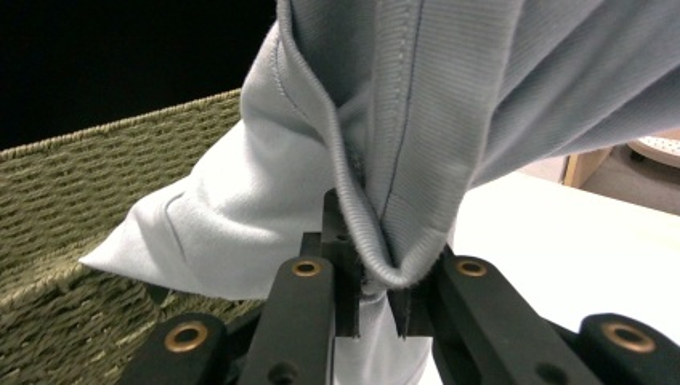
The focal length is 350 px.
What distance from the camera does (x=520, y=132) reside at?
81 millimetres

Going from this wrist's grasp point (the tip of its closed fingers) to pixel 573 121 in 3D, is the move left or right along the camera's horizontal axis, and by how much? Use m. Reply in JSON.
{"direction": "right", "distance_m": 0.044}

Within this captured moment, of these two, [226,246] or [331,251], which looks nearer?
[331,251]

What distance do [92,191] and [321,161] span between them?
0.365 m

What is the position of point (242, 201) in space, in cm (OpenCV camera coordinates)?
(-3.1, 0.3, 11.3)

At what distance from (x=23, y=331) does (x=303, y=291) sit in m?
0.158

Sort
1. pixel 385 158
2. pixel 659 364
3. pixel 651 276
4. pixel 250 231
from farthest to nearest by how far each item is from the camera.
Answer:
pixel 651 276 > pixel 250 231 > pixel 385 158 > pixel 659 364

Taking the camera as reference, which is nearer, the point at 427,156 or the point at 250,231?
the point at 427,156

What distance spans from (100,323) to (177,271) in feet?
0.215

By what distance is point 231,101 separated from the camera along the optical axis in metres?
0.429

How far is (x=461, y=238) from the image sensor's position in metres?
0.325

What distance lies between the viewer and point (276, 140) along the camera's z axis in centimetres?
10.2

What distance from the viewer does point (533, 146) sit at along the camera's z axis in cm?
8.4

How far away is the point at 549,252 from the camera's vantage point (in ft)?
0.965

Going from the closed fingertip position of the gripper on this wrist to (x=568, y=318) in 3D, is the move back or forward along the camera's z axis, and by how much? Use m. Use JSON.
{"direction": "forward", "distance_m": 0.126}

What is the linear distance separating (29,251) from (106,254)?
0.931ft

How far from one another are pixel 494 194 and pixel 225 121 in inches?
12.88

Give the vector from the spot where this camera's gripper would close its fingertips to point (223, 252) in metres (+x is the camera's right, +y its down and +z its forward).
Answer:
(-0.049, 0.014, 0.009)

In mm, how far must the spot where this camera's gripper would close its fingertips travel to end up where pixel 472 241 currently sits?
238

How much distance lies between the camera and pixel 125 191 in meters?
0.381

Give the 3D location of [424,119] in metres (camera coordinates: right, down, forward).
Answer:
(0.016, -0.014, 0.066)

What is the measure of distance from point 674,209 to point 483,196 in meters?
1.313

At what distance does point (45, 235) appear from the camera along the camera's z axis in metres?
0.350

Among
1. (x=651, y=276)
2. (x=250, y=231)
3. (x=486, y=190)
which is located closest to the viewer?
(x=250, y=231)

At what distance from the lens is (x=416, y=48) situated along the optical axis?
62 millimetres

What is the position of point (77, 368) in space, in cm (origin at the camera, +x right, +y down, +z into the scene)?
(-12.6, 8.5, 16.7)

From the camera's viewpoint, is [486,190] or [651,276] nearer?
[651,276]
